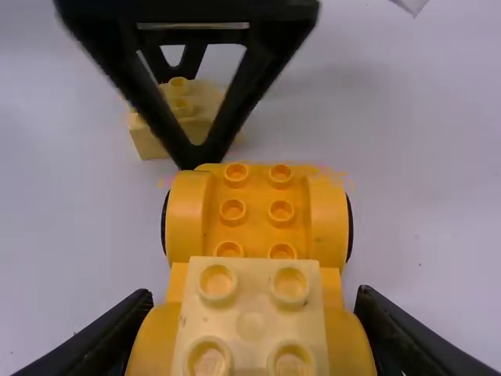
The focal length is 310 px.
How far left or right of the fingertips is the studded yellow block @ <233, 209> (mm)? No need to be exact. left 7
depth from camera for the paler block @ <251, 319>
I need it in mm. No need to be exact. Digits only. 65
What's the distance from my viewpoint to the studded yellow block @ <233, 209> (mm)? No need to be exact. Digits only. 103
